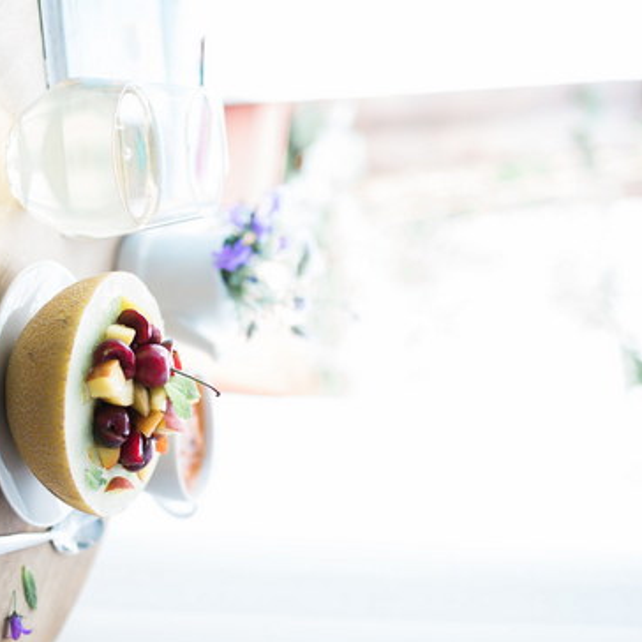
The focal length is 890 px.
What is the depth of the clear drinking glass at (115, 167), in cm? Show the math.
Endpoints: (6, 158), (225, 158)
Real span ≈ 19.2 cm
Apparent span = 225 - 6 = 219 px
Depth = focal length · real span / apparent span = 890 · 19.2 / 219 = 78.0 cm
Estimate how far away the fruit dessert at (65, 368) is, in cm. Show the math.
Endpoints: (105, 272), (83, 513)
Real span ≈ 21.1 cm
Apparent span = √((105 - 83)² + (513 - 272)²) = 242 px
Depth = focal length · real span / apparent span = 890 · 21.1 / 242 = 77.6 cm
